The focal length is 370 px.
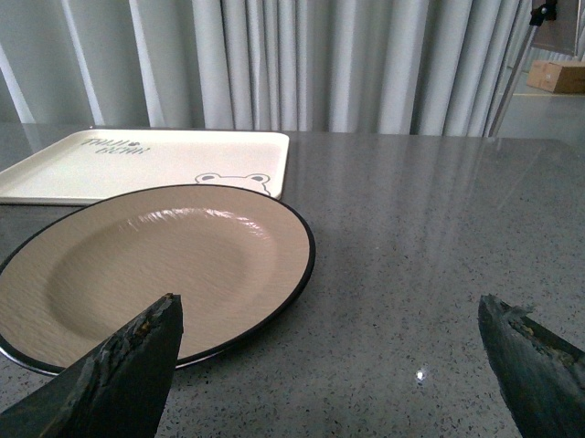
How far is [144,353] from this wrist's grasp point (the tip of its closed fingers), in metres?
0.05

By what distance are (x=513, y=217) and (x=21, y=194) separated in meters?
0.60

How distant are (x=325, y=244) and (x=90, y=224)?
218 millimetres

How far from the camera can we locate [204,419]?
20.9 cm

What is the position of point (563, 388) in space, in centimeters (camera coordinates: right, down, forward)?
(5.4, 3.3, 7.1)

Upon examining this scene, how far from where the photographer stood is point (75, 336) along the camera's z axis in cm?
21.5

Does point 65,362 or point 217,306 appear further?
point 217,306

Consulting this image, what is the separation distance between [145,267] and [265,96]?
0.47 meters

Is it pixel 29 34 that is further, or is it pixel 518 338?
pixel 29 34

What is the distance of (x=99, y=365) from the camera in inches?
2.74

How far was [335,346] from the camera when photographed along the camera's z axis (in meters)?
0.26

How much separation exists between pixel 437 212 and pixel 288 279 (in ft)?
0.84

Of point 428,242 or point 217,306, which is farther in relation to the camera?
point 428,242

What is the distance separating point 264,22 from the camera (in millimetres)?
612

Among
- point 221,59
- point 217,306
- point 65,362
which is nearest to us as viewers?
point 65,362

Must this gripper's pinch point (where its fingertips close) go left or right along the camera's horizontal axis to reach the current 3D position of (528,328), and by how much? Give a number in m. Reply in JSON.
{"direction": "right", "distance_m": 0.046}

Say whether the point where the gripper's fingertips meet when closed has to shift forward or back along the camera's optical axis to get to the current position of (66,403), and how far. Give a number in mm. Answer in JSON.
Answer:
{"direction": "back", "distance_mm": 39}

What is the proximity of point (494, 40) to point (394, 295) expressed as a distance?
54.1cm

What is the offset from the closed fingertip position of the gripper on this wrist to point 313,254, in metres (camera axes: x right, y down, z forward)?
(0.007, 0.000, 0.172)

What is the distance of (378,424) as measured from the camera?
0.682ft

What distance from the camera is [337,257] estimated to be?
1.148ft

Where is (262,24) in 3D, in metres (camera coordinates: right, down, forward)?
(-0.050, -0.338, 0.612)

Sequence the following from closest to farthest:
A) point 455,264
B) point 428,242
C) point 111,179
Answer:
point 455,264
point 428,242
point 111,179

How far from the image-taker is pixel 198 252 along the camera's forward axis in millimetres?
324

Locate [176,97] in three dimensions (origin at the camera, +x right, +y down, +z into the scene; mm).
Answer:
(-226, -248, 708)

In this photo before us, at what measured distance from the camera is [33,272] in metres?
0.26

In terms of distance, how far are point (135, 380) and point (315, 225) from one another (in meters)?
0.33
